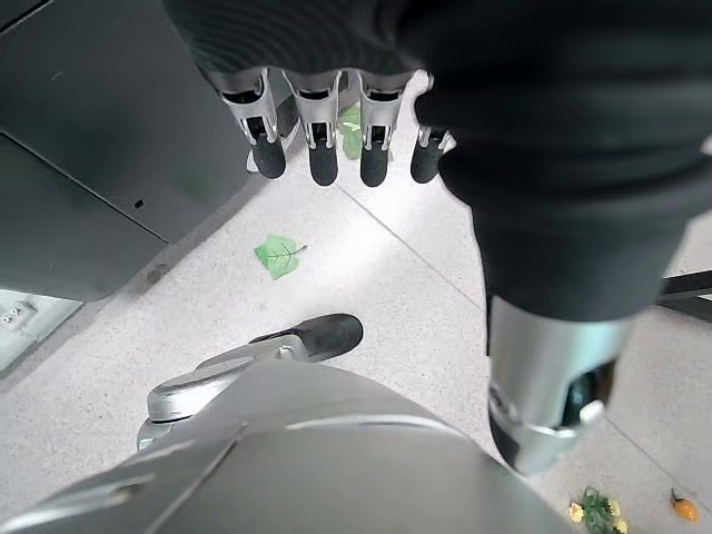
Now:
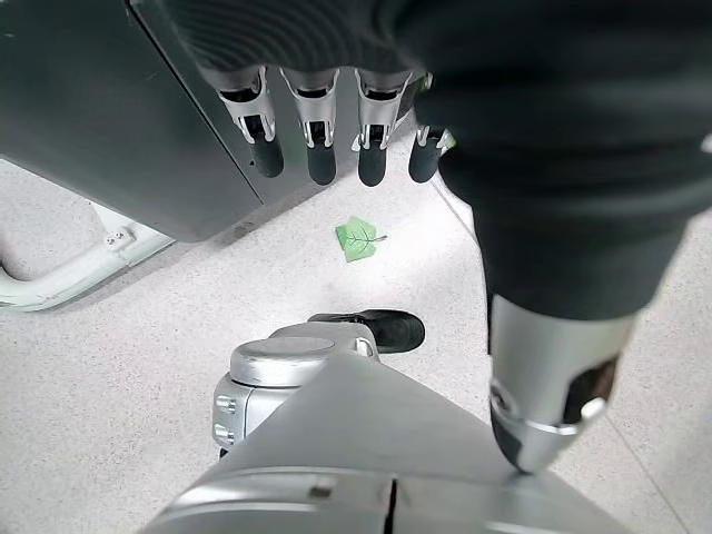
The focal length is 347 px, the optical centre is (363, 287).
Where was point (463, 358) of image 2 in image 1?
[406, 343]
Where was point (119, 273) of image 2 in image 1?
[29, 351]
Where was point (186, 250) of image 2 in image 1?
[98, 309]
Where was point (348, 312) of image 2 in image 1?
[285, 328]
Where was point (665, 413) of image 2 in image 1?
hidden
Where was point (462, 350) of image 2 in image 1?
[403, 336]
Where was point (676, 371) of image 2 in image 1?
hidden
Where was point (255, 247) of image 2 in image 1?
[174, 288]
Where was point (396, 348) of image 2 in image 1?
[337, 351]
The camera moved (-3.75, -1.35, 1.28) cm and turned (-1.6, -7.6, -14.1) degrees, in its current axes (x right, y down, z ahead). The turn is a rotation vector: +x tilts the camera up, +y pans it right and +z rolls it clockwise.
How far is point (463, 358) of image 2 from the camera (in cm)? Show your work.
Match in image 1: (406, 343)
Lens distortion: small
Corrected for the turn = (406, 343) rotated by (1.6, 7.6, 14.1) degrees = (439, 349)
Shift in x = 439 - 463 = -24 px
Pixels from centre = 439 - 363 = 76 px
Depth = (focal length × move right - pixels from centre × move ahead) / shift = (347 × (-3.75) - 76 × 1.28) / (-24) = (-1301.25 - 97.28) / (-24) = -1398.53 / (-24) = 58.3 cm
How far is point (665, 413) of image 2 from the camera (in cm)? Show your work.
Match in image 1: hidden, so can't triangulate
Estimated depth ≈ 56.7 cm
